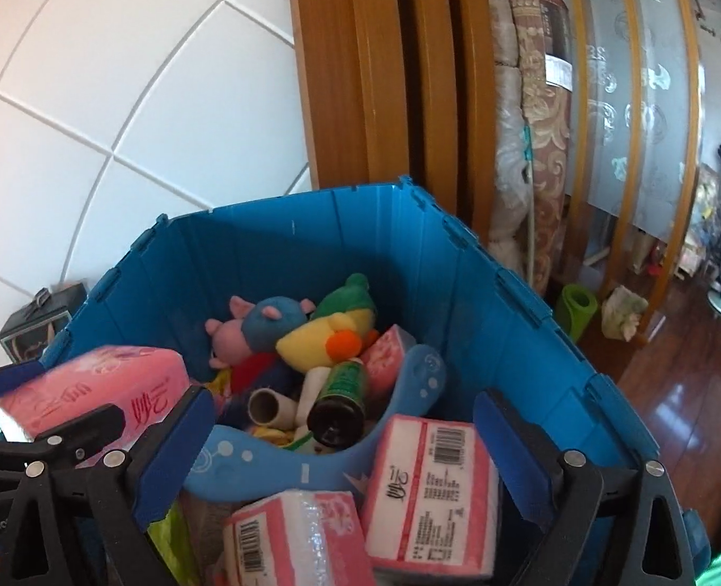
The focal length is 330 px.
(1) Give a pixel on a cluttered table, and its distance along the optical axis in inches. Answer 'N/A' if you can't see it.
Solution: N/A
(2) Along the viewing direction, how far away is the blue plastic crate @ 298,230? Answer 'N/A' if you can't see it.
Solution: 19.3 inches
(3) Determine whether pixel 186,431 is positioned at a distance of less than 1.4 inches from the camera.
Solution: no
